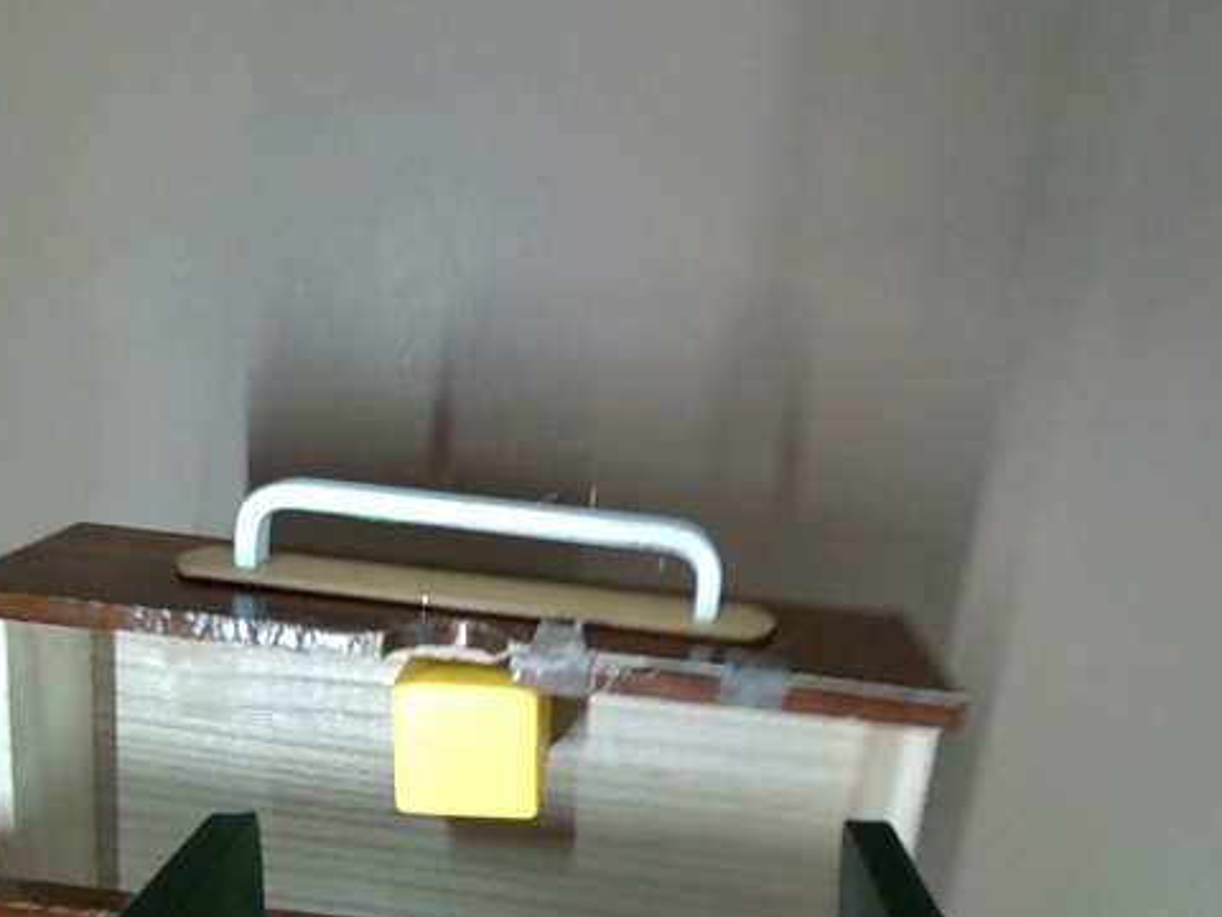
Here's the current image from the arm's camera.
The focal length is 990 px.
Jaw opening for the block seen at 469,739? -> 54 mm.
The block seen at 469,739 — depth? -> 335 mm.
